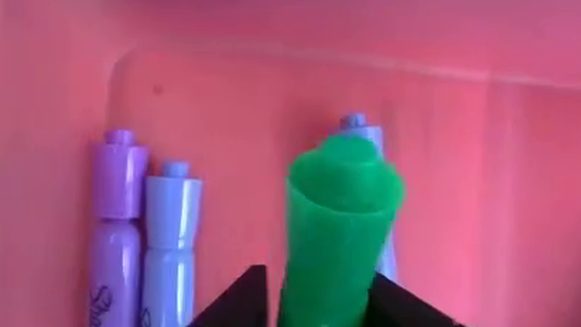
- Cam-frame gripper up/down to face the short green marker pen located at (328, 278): Up.
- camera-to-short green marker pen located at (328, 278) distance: 0.076 m.
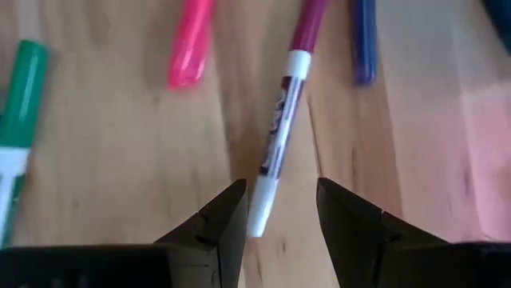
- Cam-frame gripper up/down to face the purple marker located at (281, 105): Up.
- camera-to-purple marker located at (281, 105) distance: 0.125 m.
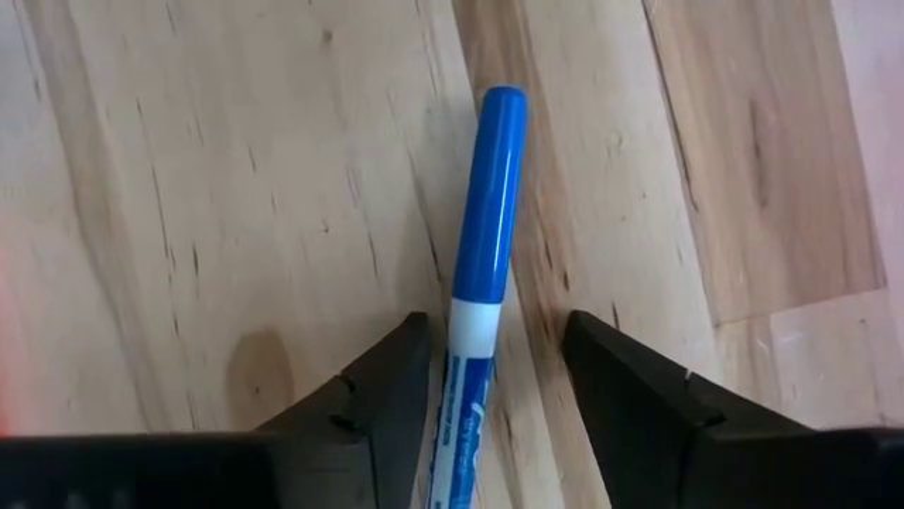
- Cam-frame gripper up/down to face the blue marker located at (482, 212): Up.
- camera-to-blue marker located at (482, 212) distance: 0.095 m.
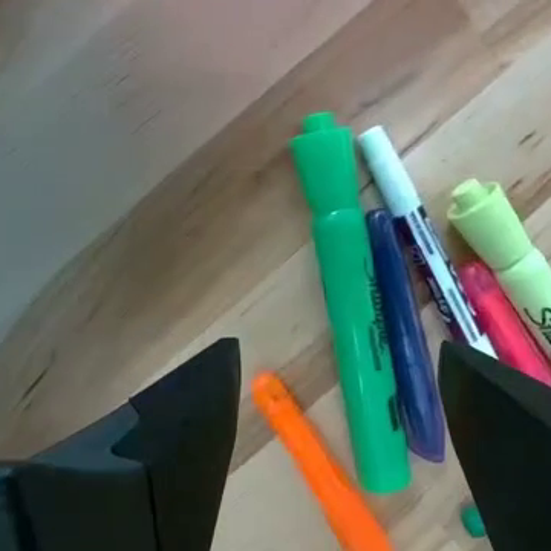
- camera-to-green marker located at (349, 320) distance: 0.152 m.
